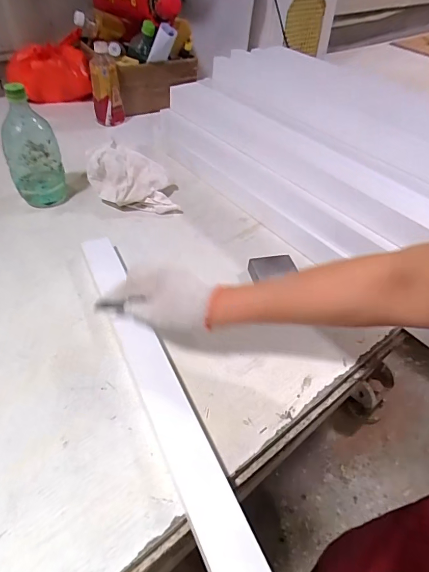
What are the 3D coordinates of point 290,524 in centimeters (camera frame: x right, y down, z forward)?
(22.0, 69.3, 112.2)

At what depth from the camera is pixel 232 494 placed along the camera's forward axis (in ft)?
1.231

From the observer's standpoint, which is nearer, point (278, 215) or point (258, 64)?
point (278, 215)

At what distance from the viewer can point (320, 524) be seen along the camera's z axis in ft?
3.699

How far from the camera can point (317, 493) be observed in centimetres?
118.3

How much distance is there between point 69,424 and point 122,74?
2.978 feet

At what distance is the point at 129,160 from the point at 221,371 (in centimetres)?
44.9

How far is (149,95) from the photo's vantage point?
106.7 cm

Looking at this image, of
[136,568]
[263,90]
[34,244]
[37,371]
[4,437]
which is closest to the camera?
[136,568]

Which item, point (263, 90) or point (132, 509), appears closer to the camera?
point (132, 509)

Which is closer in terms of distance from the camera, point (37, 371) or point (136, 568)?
point (136, 568)

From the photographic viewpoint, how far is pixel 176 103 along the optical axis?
2.836ft

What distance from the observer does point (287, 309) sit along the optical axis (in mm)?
421

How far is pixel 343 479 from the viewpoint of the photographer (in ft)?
3.992

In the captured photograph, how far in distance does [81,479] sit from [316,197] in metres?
0.509

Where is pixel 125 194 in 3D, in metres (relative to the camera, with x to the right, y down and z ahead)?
(-0.166, -0.170, 0.720)

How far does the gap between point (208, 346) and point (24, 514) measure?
0.266 meters

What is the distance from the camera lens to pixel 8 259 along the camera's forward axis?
2.091ft

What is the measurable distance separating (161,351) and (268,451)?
0.173m

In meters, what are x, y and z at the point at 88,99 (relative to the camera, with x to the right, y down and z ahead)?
(-0.376, -0.559, 1.156)

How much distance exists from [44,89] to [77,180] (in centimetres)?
48.9

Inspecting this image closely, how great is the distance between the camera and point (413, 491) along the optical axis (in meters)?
1.206

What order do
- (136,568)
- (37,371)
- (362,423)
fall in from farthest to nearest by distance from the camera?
(362,423)
(37,371)
(136,568)
